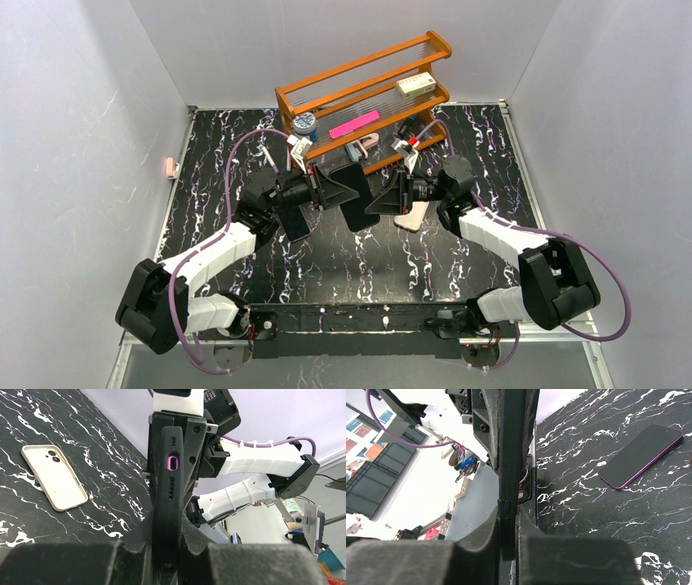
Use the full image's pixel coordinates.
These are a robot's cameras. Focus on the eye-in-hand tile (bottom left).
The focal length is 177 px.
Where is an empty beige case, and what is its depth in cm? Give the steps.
Pixel: (55, 477)
Endpoints: (37, 445), (73, 507)
Size in the image = √((73 − 37)² + (507 − 445)²) = 72 px
True size ≈ 15.4 cm
Depth = focal length × true size / size in the image = 177 × 15.4 / 72 = 37.9 cm
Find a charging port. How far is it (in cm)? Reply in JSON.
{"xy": [173, 463], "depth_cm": 9.1}
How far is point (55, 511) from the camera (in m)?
0.339
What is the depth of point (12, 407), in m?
0.378
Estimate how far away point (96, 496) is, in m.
0.433
